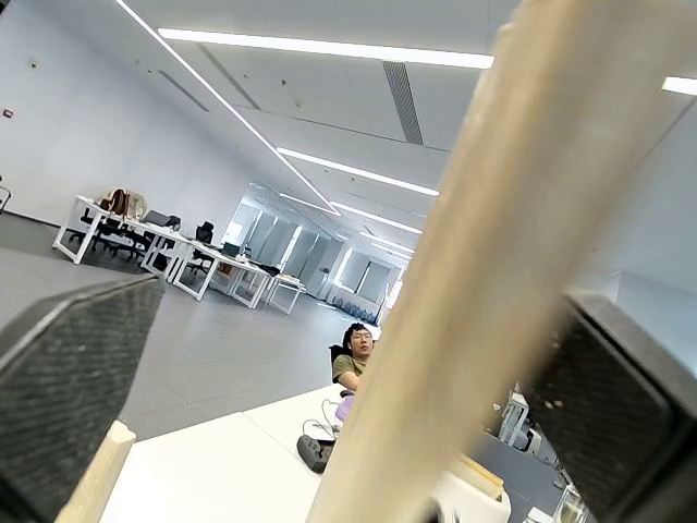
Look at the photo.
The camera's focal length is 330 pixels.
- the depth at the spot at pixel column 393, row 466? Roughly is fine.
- roughly 74 mm
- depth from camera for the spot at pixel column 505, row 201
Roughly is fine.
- roughly 65 mm
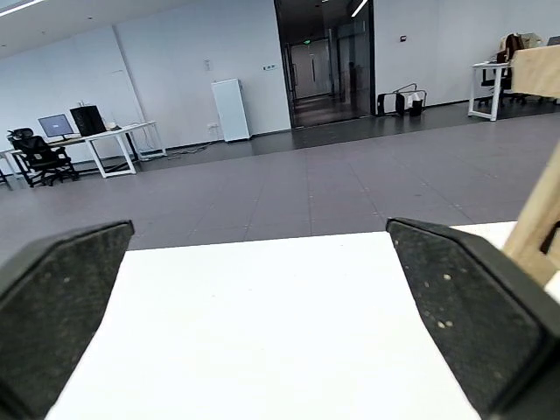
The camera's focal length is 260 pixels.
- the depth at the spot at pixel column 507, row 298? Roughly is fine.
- roughly 52 mm
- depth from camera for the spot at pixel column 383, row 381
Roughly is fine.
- roughly 237 mm
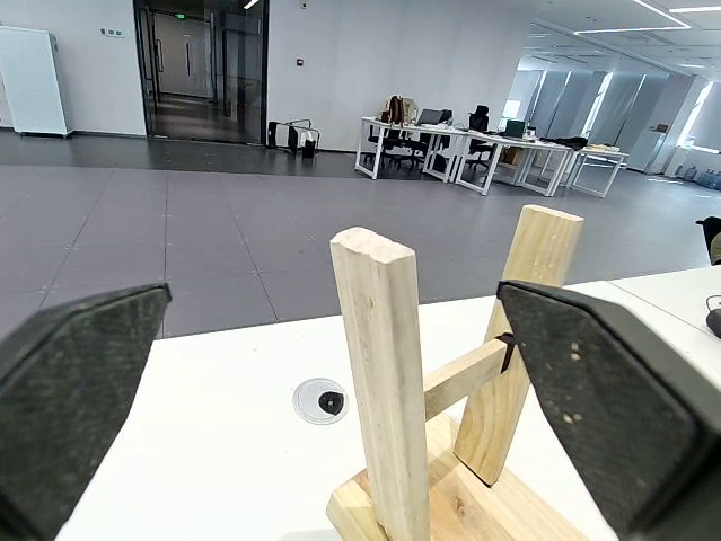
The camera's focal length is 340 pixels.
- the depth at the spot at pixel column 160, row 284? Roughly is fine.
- roughly 93 mm
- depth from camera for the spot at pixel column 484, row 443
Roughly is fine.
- roughly 277 mm
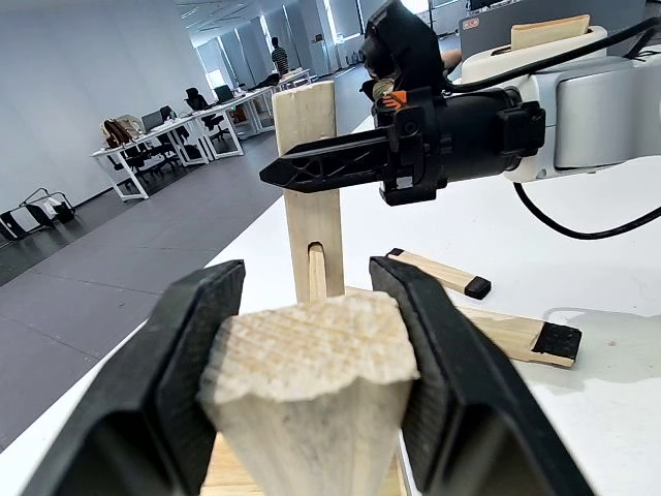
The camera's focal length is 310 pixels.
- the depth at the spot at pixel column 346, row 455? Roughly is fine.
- roughly 68 mm
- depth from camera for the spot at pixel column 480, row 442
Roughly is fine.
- roughly 52 mm
